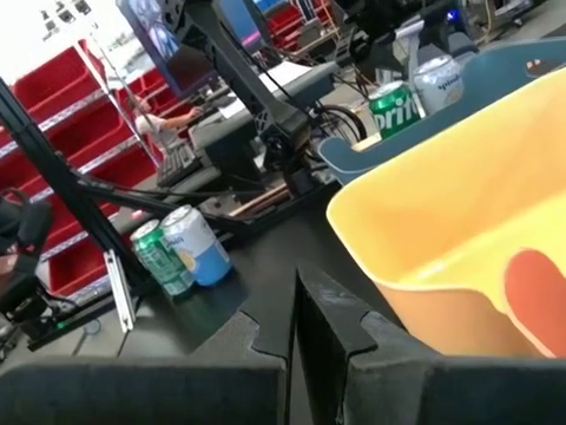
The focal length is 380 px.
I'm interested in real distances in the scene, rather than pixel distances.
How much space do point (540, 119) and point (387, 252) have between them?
7.23 inches

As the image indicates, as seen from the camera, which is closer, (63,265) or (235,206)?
(235,206)

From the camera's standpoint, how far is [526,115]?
0.367m

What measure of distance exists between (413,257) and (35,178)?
2353mm

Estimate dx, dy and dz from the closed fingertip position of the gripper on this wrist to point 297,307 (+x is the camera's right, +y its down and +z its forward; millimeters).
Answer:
(1, 3, -19)

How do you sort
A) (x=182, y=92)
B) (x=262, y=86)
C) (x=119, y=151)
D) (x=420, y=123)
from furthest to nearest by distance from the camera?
(x=119, y=151) > (x=182, y=92) > (x=262, y=86) > (x=420, y=123)

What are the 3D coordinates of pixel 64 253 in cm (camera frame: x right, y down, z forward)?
(-146.4, 27.2, 246.4)

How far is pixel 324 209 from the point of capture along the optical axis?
63.9 cm

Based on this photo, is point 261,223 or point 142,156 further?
point 142,156

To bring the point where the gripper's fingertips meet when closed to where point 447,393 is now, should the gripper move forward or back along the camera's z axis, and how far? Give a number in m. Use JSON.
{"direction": "back", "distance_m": 0.072}

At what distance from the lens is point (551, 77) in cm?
35.5

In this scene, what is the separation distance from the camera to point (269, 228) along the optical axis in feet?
2.242

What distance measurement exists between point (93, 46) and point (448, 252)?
94.07 inches

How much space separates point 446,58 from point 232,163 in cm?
57.3

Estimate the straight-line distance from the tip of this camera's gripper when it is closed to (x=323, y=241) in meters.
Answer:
0.447

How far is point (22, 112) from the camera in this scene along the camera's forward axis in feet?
1.912

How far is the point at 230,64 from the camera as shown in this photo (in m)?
0.603

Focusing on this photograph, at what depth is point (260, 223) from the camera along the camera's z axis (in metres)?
0.693

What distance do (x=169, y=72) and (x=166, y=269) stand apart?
0.957m

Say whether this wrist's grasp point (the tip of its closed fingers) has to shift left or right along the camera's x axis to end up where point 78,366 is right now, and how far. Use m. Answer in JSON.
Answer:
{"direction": "left", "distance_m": 0.022}

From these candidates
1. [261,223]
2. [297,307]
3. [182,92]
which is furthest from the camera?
[182,92]

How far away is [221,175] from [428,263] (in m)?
0.685

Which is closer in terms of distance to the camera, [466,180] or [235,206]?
[466,180]

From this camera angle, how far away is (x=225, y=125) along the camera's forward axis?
3.321 ft

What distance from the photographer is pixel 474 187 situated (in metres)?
0.382

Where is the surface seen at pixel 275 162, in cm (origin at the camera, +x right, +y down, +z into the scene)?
(-1.4, -8.5, 65.6)

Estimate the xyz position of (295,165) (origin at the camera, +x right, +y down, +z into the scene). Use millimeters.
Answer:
(20, -80, 669)
